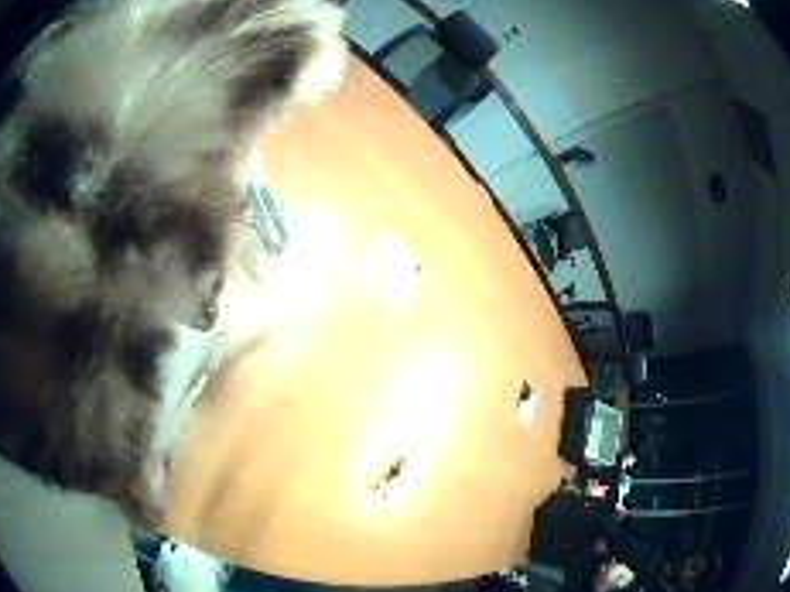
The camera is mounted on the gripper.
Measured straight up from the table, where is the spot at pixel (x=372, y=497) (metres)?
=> 0.000
